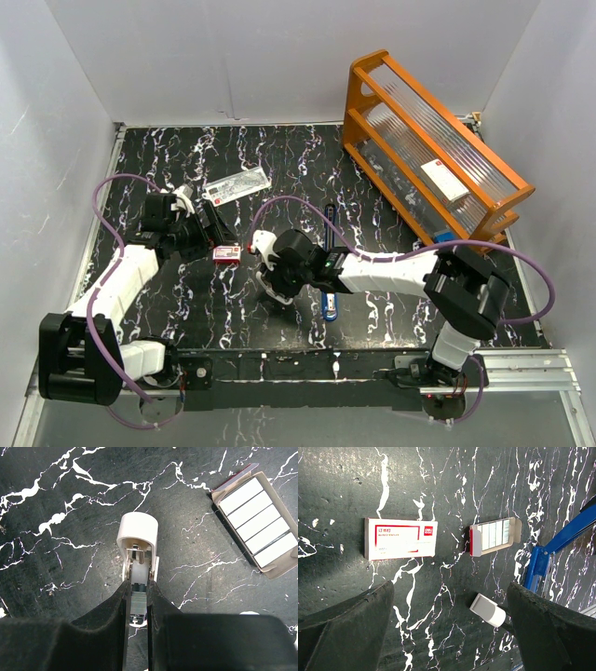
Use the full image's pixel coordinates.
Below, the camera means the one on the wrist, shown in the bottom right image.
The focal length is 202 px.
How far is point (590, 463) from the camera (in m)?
0.38
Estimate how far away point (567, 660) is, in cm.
7.0
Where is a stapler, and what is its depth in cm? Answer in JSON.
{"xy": [585, 514], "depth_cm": 28.7}
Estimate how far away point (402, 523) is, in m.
0.19
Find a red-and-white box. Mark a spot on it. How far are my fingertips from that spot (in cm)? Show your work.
Where the fingertips would meet: pixel (450, 585), depth: about 14.9 cm
Red-and-white box: pixel (401, 538), depth: about 19.0 cm
Forward = object depth - fingertip depth = 19.0 - 14.9 = 4.1 cm
Right of the fingertips: about -4.6 cm
Down from the fingertips: about -3.9 cm
Straight-line distance = sqrt(forward^2 + right^2 + down^2) = sqrt(4.1^2 + (-4.6)^2 + (-3.9)^2) = 7.3 cm
